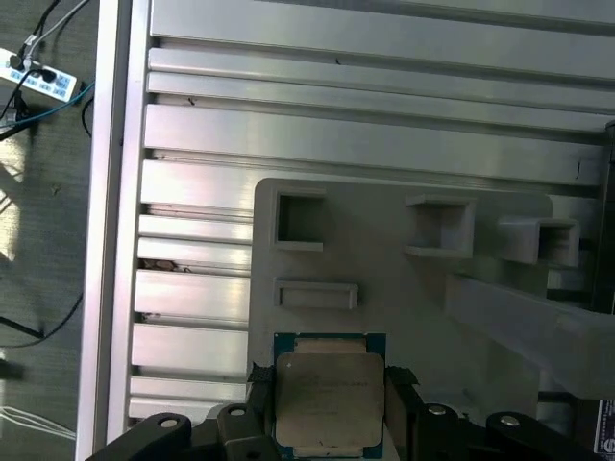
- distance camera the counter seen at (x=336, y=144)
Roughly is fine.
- 28 cm
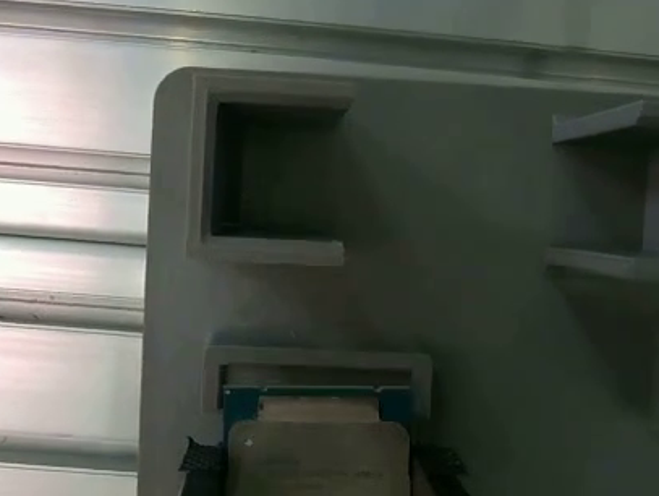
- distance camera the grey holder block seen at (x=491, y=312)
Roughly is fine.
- 18 cm
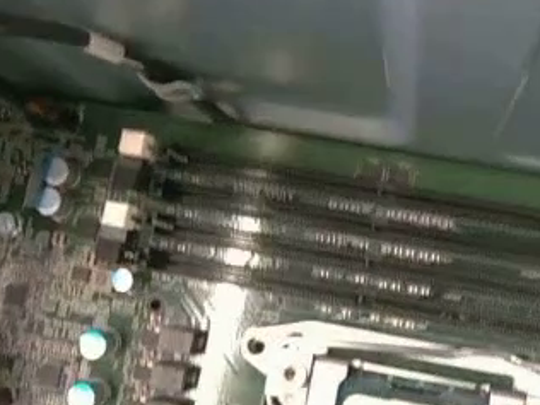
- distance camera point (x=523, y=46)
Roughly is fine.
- 11 cm
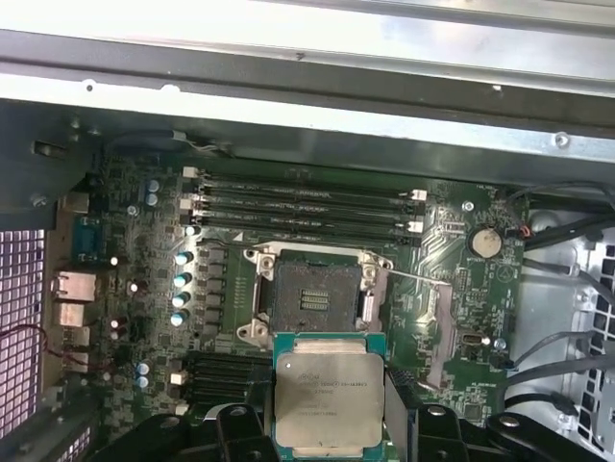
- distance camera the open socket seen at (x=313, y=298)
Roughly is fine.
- 26 cm
